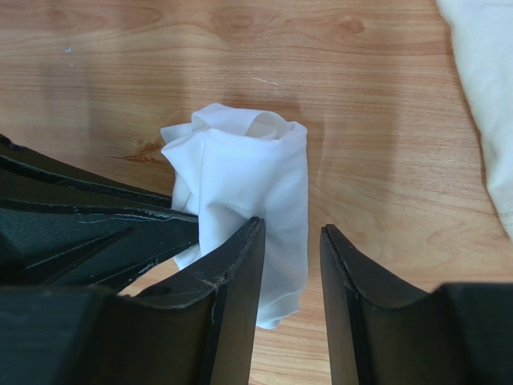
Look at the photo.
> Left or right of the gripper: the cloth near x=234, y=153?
left
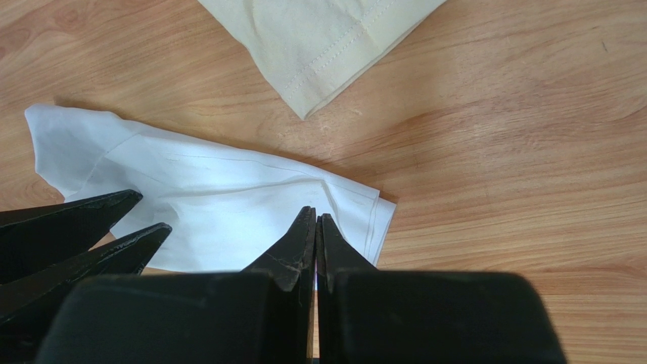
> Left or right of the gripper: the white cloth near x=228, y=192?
left
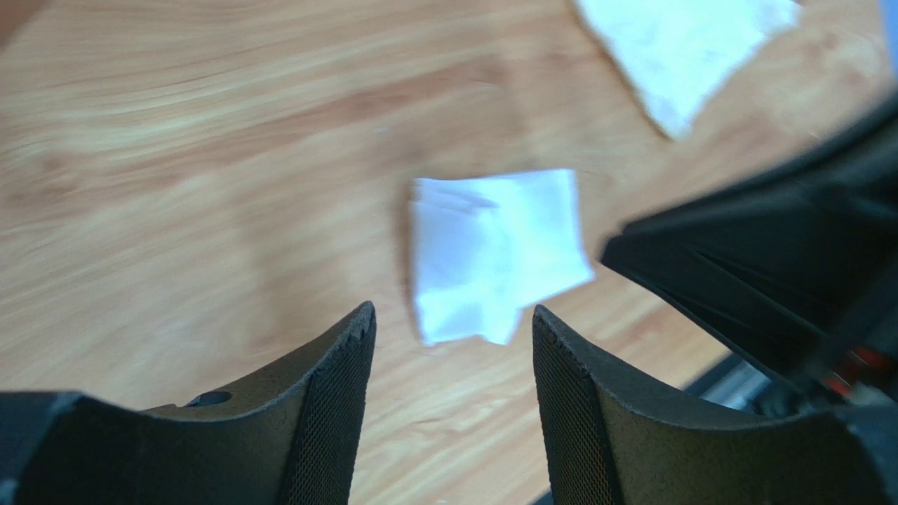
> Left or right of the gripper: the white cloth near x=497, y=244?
right
